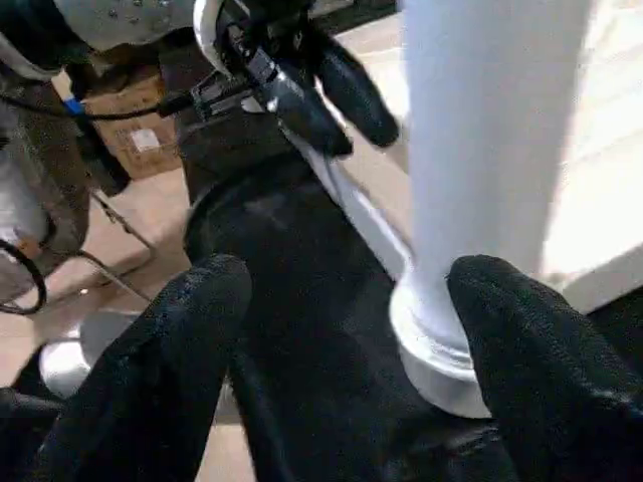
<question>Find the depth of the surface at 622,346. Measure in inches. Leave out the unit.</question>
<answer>7.6</answer>
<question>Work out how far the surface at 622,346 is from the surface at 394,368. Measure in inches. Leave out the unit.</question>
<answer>4.4</answer>
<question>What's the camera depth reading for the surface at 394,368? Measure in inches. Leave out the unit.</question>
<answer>8.2</answer>
